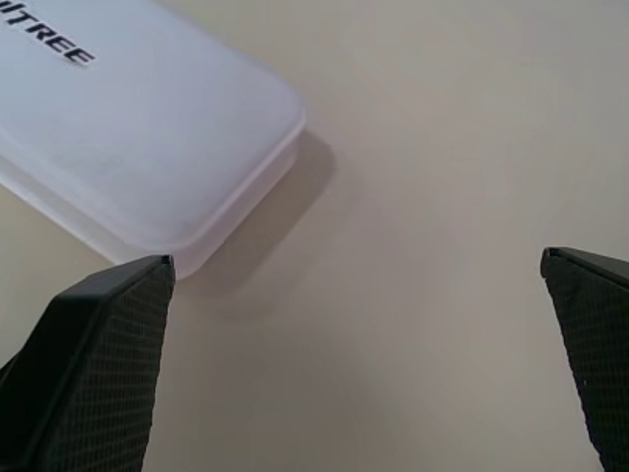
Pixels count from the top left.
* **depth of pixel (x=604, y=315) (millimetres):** 82
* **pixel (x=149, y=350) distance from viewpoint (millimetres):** 91
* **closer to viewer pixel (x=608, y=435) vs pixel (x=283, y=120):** pixel (x=608, y=435)
